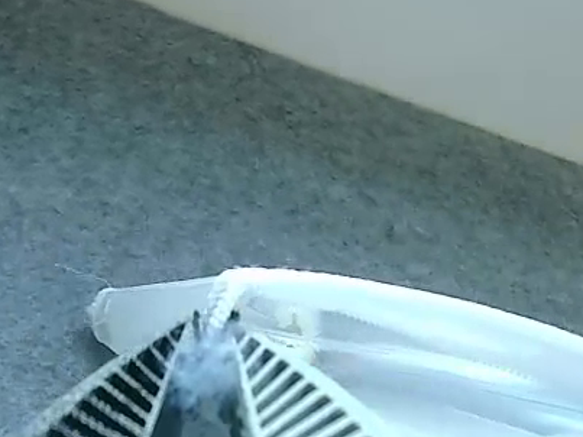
Say which is more distant from the camera: the point at (246,214) or the point at (537,139). -> point at (537,139)
Say which is more distant from the camera: the point at (58,117) or the point at (167,346). -> point at (58,117)
Say which is more distant from the camera: the point at (151,213) or the point at (485,34). -> point at (485,34)
distance from camera to the point at (235,198) (millimeters)? -> 382
From the point at (537,139), how far is the point at (151,213) (millimeters)? -> 304
